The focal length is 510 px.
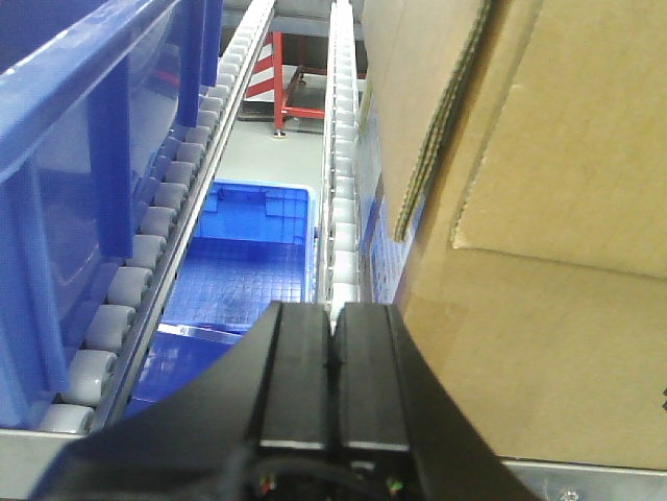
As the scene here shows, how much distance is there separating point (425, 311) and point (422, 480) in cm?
15.5

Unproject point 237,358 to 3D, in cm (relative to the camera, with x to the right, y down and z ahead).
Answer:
(-1.5, 2.2, 9.0)

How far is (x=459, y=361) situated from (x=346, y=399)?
0.163 m

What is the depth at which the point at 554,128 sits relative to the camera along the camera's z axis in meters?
0.165

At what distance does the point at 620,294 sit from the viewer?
20.2 centimetres

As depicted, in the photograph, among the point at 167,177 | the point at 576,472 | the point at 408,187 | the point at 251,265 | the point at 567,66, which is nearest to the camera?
the point at 567,66

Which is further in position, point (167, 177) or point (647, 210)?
point (167, 177)

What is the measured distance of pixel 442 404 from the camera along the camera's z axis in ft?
0.261

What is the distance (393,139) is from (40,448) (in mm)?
239

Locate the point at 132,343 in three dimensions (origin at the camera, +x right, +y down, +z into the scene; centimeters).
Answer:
(-12.2, 7.5, 33.6)

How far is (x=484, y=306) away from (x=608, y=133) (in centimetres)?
7.9

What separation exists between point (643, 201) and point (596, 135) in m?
0.031

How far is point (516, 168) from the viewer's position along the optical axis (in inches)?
6.74

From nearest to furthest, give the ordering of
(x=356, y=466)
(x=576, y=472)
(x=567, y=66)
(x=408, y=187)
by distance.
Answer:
1. (x=356, y=466)
2. (x=567, y=66)
3. (x=408, y=187)
4. (x=576, y=472)

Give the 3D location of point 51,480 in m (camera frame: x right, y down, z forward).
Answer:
(-0.028, 0.026, 0.053)

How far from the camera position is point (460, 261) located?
0.639 ft

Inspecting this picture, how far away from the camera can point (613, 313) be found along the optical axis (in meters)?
0.209

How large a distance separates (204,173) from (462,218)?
0.359 metres

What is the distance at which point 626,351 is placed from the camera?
8.81 inches

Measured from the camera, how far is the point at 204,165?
51.3 centimetres

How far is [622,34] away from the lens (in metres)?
0.149

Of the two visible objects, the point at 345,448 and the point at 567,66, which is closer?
the point at 345,448

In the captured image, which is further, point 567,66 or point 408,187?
point 408,187
